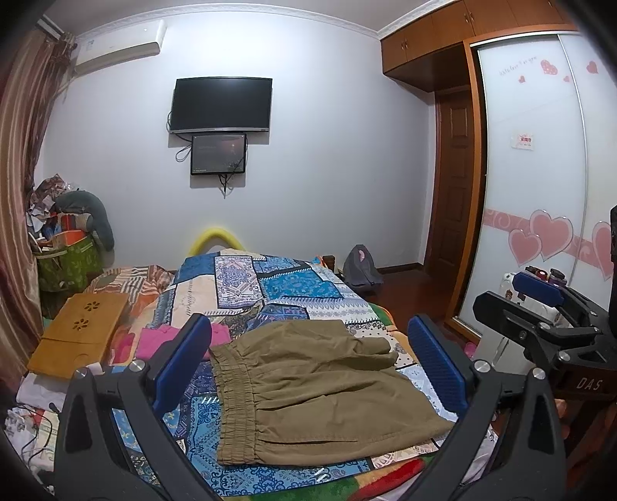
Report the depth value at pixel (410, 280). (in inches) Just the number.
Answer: 91
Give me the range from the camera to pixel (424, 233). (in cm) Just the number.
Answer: 244
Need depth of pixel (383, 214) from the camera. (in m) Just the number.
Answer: 2.21
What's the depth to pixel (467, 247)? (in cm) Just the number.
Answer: 126
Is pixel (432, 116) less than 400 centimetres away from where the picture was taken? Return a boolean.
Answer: true
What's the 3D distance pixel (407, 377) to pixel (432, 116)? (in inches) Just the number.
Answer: 104
